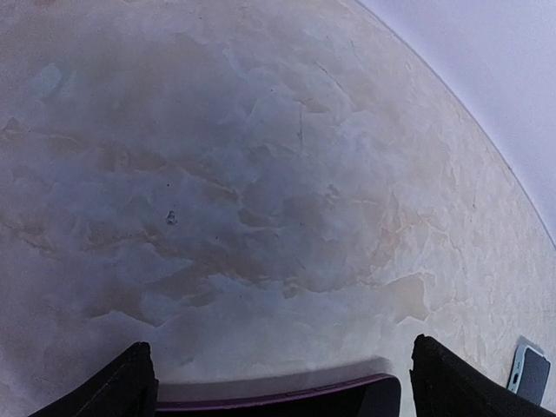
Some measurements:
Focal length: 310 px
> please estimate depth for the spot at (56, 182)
9.5cm
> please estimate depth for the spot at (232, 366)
11.2cm
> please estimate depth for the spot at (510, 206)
25.9cm
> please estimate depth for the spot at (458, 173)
21.2cm
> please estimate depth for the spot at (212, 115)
12.9cm
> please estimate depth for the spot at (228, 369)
11.1cm
